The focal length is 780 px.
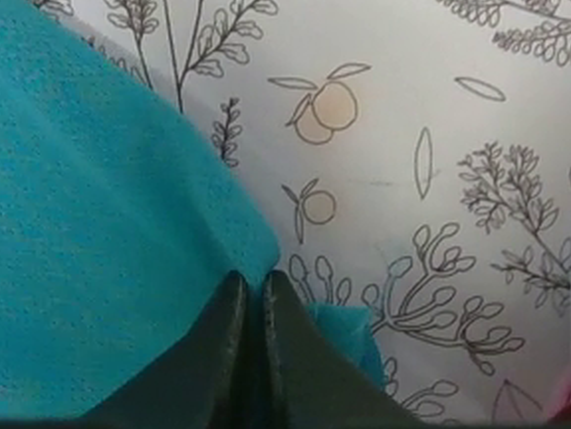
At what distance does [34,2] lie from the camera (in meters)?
0.144

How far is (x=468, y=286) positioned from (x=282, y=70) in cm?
6.0

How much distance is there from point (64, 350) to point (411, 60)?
8.9 centimetres

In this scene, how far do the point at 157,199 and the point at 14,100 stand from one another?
32 mm

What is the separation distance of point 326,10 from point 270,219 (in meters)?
0.042

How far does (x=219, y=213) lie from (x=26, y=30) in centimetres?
5.0

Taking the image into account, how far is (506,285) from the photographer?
0.166 meters

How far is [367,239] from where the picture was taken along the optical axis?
0.160m

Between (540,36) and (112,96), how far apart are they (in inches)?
3.35

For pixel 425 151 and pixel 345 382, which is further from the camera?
pixel 425 151

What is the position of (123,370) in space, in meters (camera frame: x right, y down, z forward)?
(-0.032, 0.031, 0.154)

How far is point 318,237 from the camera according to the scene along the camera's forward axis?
0.522 ft

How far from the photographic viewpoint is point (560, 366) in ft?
0.562

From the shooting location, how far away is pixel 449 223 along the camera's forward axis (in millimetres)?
161

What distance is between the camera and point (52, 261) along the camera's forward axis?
14.9 centimetres

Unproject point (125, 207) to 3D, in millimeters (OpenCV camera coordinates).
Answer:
(-31, -1, 150)

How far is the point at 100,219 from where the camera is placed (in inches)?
5.87

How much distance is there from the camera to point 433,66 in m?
0.154

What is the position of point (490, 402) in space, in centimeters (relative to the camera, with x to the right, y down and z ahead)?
(4.4, 4.0, 17.1)

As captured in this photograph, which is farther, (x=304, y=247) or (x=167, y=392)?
(x=304, y=247)
